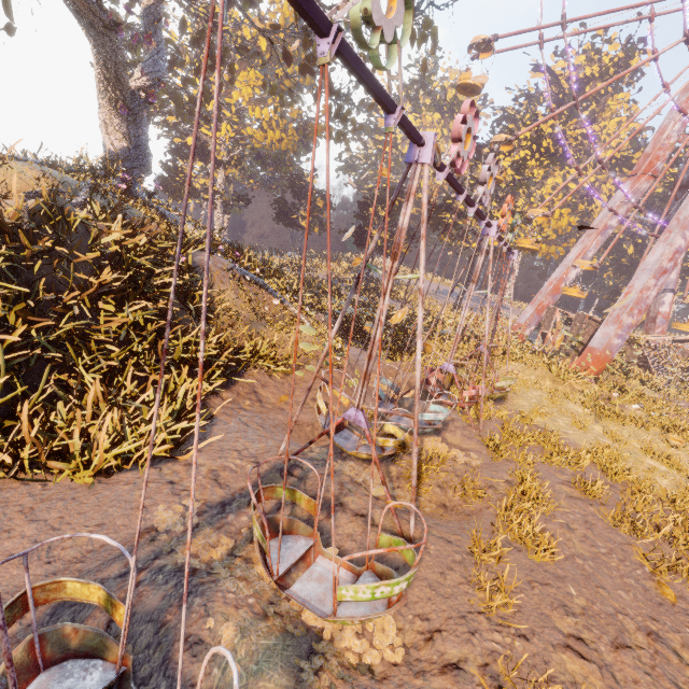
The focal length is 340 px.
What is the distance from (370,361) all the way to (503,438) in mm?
6732

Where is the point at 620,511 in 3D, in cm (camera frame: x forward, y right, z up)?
(771, 618, -375)

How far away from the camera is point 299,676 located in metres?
3.80

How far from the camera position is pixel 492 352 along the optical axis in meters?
20.1

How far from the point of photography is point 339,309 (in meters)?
25.6

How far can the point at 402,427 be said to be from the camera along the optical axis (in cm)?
991

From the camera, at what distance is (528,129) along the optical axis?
21.7 meters

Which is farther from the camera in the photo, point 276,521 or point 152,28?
point 152,28

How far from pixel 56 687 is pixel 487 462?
9.16 m

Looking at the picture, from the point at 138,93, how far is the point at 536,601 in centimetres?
2138

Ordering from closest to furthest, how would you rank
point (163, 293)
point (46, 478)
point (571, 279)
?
point (46, 478)
point (163, 293)
point (571, 279)

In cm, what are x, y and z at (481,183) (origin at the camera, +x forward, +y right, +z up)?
(815, 325, 381)

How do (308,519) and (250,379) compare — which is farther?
(250,379)

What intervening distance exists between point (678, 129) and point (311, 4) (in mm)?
36941

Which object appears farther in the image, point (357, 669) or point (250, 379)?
point (250, 379)

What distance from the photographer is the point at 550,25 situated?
20281 millimetres

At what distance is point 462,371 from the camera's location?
14719 mm

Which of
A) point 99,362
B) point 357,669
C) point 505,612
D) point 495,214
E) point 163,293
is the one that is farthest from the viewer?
point 495,214

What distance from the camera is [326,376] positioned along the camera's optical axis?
40.2 ft

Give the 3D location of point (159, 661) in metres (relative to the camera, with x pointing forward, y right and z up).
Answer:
(3.68, -1.97, -3.39)

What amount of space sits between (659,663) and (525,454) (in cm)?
520

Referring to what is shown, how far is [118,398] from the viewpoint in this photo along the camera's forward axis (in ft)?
22.9

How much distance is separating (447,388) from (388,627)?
39.0ft
